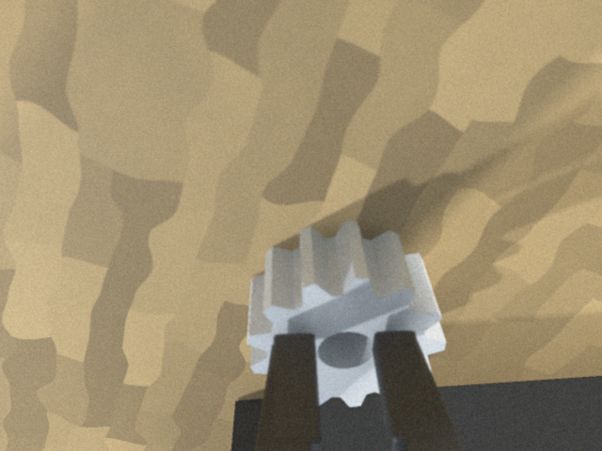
If I'm looking through this camera, how far away is the spot at pixel column 142, row 137 (centimetres)? 9.8 cm.
Which is farther from the spot the photo was taken from, the spot at pixel column 19, row 373 or the gear at pixel column 342, row 305? The spot at pixel column 19, row 373 is further.
What's the distance between the gear at pixel column 342, row 305 and the spot at pixel column 142, row 137 (centimetres)? Roughly 5.2 cm in a straight line.
distance camera the spot at pixel column 60, row 162
(Unit: centimetres) Around 10.0 cm.
I'm trying to figure out if the spot at pixel column 561, row 3 or the spot at pixel column 252, row 265 is closer to the camera. Which? The spot at pixel column 561, row 3, I think.
